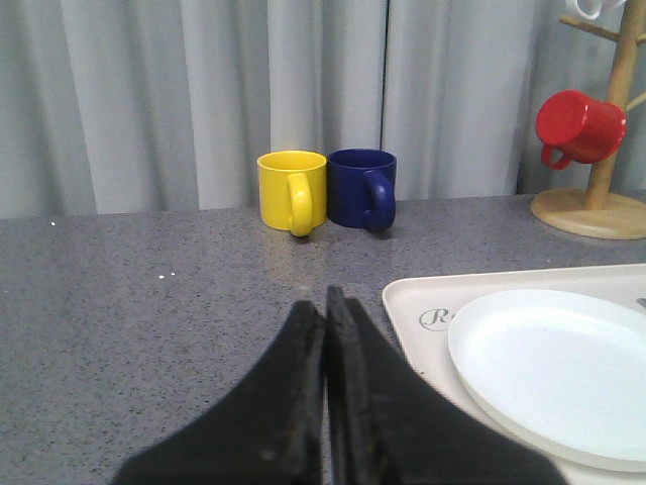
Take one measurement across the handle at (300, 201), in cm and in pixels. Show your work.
Actual size ≈ 7.5 cm
Edges: (300, 173), (300, 235)
Size in pixels = 235 - 173 = 62 px
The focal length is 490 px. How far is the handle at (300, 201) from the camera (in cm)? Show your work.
Depth = focal length × actual size / size in pixels = 490 × 7.5 / 62 = 59.3 cm
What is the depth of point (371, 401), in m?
0.073
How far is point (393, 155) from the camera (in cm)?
68.5
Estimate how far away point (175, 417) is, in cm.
34.4
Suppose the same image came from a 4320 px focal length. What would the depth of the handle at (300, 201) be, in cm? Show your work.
Depth = focal length × actual size / size in pixels = 4320 × 7.5 / 62 = 522.6 cm
